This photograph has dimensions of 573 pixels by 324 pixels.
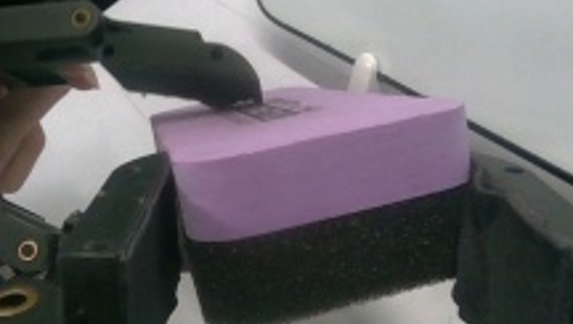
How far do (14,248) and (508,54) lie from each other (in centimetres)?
15.4

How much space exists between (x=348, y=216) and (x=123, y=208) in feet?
0.107

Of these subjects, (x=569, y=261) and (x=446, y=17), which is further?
(x=446, y=17)

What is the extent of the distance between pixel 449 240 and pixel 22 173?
0.171 meters

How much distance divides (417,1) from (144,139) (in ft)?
0.628

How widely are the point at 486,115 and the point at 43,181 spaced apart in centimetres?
28.2

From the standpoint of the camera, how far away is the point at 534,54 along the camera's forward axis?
17.7 centimetres

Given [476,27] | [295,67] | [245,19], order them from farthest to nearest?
[245,19] → [295,67] → [476,27]

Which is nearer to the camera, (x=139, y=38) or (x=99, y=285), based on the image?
(x=99, y=285)

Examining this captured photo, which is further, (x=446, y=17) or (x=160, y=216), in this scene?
(x=446, y=17)

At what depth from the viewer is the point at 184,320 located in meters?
0.242

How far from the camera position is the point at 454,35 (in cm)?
20.4

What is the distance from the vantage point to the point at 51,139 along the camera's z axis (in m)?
0.396

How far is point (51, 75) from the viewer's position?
17.8 centimetres

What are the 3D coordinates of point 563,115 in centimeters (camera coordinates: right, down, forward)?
(8.1, -1.4, 17.2)

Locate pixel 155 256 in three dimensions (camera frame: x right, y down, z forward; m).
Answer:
(-0.018, 0.013, 0.079)

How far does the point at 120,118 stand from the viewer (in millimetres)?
371

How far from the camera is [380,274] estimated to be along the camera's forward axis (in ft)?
0.298

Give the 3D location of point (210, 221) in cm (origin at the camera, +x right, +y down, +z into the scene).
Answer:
(-1.1, 0.9, 8.2)

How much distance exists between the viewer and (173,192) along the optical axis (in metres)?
0.090

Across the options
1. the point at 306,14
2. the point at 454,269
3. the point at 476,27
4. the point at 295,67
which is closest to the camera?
the point at 454,269

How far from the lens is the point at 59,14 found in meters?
0.147

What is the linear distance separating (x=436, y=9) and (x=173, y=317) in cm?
16.2
